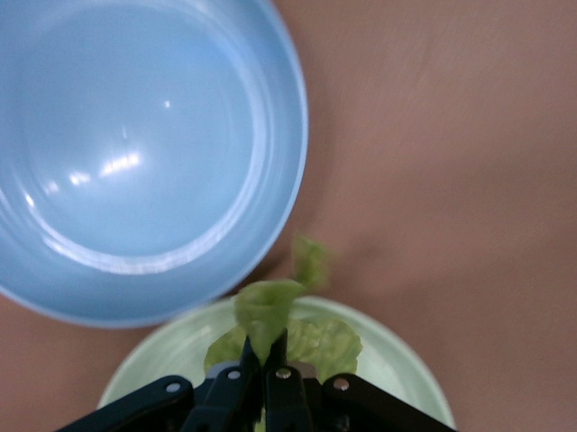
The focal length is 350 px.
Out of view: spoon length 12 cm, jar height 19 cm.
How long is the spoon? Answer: The spoon is 12 cm long.
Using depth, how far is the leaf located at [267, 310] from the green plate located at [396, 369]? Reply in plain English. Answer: I'd say 8.6 centimetres.
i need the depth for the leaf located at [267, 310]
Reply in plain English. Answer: The camera is 14.8 centimetres from the leaf located at [267, 310].
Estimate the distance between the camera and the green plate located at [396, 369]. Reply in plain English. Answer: About 18.5 centimetres from the camera.
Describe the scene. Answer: A black gripper holds a piece of green, leafy material that looks like lettuce above a pale green plate, where more of it can be seen. A larger-looking blue dish sits at the upper left. Both rest on a plain brownish-pink surface.
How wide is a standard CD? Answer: A standard CD is 12 cm in diameter.
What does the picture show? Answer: It shows a black gripper with leafy greens near a blue dish and a pale green plate.
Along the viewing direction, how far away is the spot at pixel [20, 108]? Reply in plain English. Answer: Close to 18.6 centimetres.
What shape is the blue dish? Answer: The blue dish is round.
